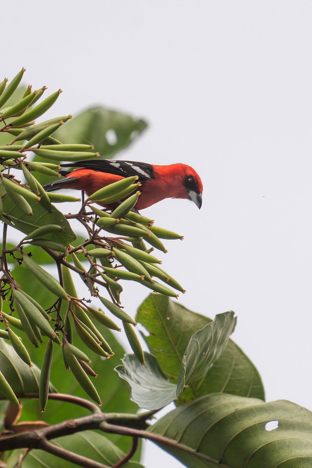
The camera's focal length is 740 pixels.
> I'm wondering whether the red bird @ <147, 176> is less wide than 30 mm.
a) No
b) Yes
a)
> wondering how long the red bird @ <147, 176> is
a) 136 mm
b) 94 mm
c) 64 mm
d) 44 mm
a)
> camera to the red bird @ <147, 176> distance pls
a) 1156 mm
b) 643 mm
b)
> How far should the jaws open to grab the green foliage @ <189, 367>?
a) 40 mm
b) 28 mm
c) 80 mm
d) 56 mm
c)
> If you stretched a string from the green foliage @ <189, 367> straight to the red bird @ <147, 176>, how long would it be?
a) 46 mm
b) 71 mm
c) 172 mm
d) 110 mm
c)
